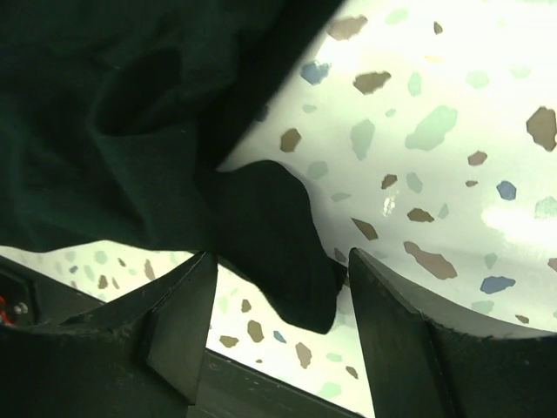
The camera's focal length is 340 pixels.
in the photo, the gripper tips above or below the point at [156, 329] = above
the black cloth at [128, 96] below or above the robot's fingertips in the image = above
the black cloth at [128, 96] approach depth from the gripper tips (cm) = 9.0
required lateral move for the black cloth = left
